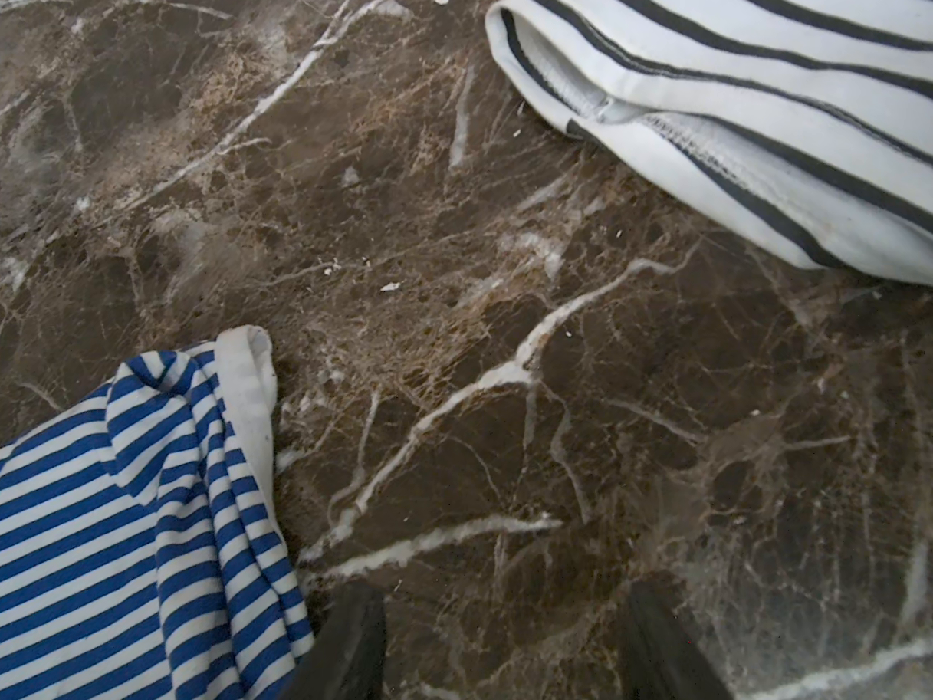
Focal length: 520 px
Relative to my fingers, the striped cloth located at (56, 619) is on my left.
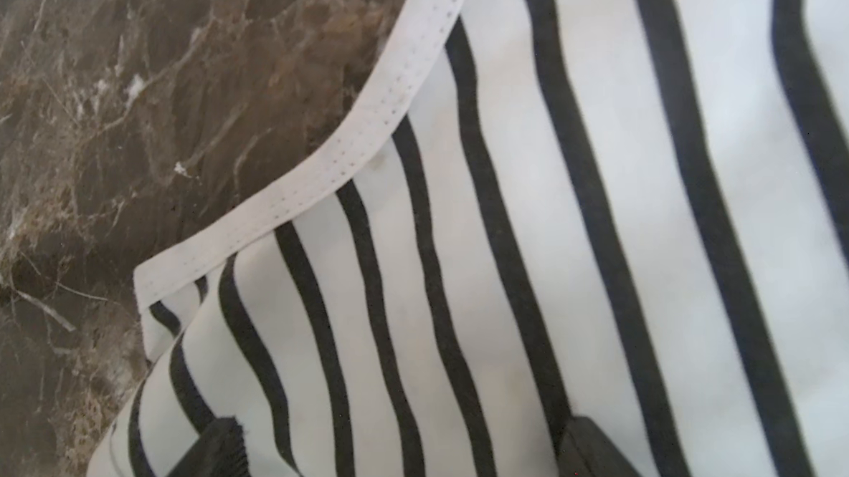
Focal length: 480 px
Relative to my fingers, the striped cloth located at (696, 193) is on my right.
